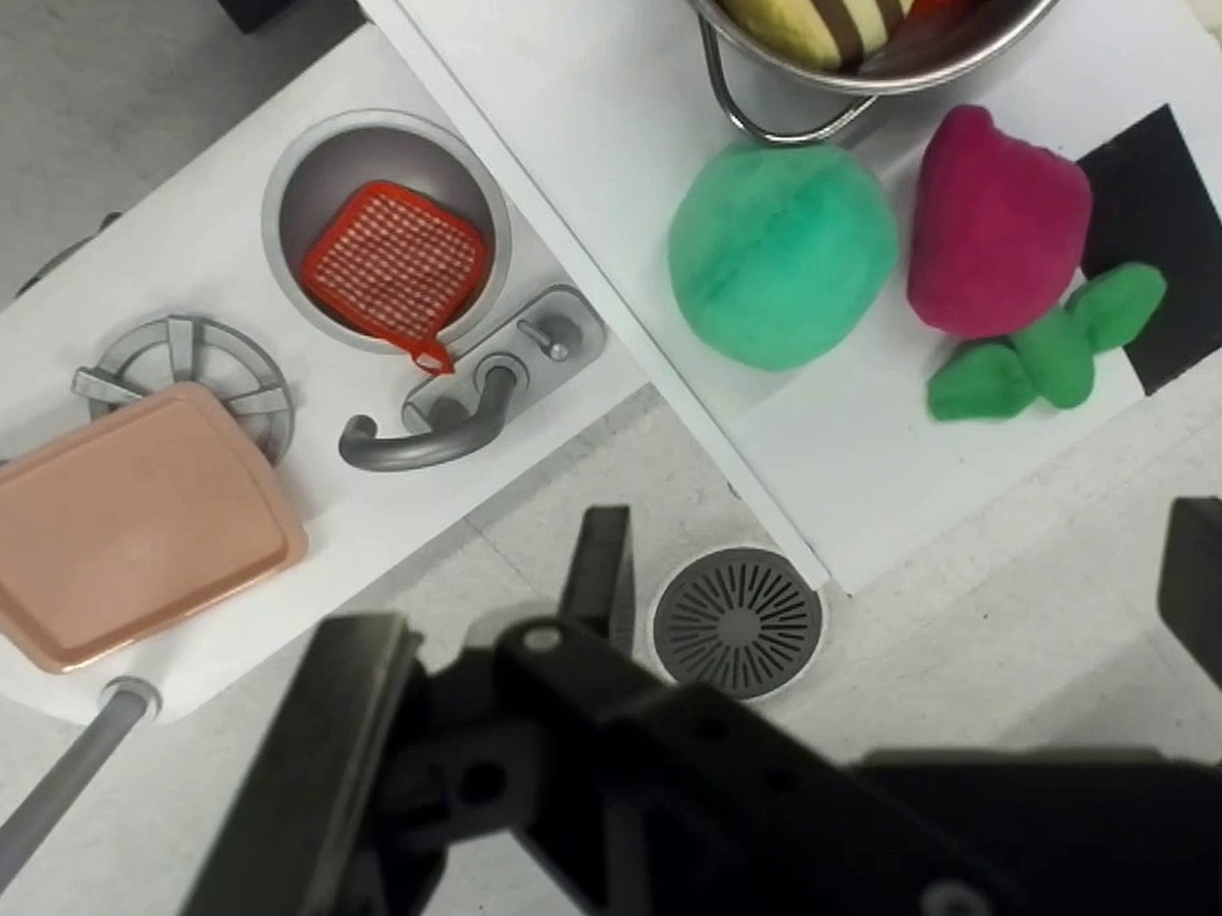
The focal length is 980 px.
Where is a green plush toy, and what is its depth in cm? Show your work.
Position in the image: (780, 258)
Edge pixels: (709, 347), (846, 152)
Size in the image = √((846 − 709)² + (347 − 152)²) = 238 px
True size ≈ 6.7 cm
Distance = focal length × true size / size in the image = 980 × 6.7 / 238 = 27.6 cm
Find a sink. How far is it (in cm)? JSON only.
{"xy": [274, 230], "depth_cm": 65.3}
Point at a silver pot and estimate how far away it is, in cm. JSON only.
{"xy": [893, 88], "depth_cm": 25.9}
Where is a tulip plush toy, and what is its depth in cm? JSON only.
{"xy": [999, 230], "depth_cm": 28.4}
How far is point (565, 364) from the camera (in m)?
0.696
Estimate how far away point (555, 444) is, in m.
0.723
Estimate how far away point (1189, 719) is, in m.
1.420
